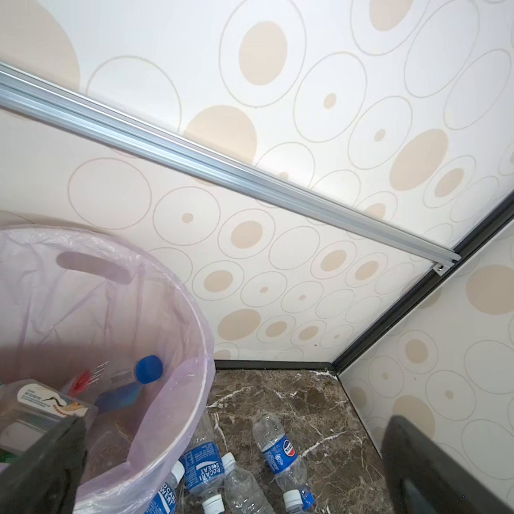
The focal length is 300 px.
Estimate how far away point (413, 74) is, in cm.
40.4
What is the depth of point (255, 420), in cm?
64.3
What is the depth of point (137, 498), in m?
0.214
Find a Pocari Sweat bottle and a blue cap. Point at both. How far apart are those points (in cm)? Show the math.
Pocari Sweat bottle: at (200, 459), depth ≈ 47.4 cm
Blue cap: at (150, 367), depth ≈ 38.1 cm
Offset in the image plane ≈ 17.6 cm
Depth offset = 47.4 − 38.1 = 9.3 cm
Distance = √(offset in the image plane² + depth offset²) = √(17.6² + 9.3²) = 19.9 cm
